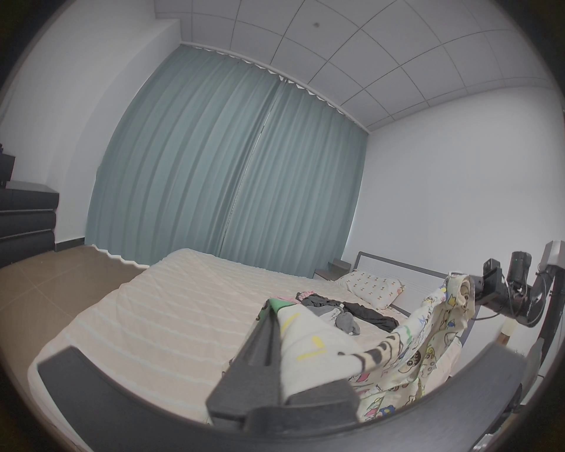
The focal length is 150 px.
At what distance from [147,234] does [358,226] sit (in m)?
2.616

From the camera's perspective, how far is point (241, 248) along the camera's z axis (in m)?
1.640

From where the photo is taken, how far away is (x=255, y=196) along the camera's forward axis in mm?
1658

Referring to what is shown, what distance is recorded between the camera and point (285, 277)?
1419mm

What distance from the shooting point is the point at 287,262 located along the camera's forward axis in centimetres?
185.7

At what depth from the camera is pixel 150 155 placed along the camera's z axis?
1209mm

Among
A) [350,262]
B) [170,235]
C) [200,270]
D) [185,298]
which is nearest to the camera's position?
[185,298]

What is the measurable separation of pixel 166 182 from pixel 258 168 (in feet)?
3.291

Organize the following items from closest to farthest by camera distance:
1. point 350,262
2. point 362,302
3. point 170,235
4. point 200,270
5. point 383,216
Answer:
point 200,270 < point 362,302 < point 170,235 < point 383,216 < point 350,262

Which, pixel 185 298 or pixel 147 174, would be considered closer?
pixel 185 298

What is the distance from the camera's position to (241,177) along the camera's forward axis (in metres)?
1.583

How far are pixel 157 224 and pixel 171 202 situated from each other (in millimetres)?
276

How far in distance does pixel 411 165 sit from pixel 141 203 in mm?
3075

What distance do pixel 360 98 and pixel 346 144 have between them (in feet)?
2.418

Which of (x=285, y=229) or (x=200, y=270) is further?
(x=285, y=229)

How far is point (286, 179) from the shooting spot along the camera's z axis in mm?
1773

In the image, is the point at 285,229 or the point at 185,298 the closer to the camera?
the point at 185,298

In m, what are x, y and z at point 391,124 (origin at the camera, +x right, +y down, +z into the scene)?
(1.733, -1.583, 1.788)

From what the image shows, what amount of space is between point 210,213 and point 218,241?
306mm

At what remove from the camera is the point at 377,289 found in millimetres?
1248

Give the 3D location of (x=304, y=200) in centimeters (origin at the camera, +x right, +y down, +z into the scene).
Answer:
(29.2, -30.8, 188.3)

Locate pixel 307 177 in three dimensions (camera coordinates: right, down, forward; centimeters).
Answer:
(32.9, -61.1, 187.1)

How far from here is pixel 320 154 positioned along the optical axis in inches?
75.43
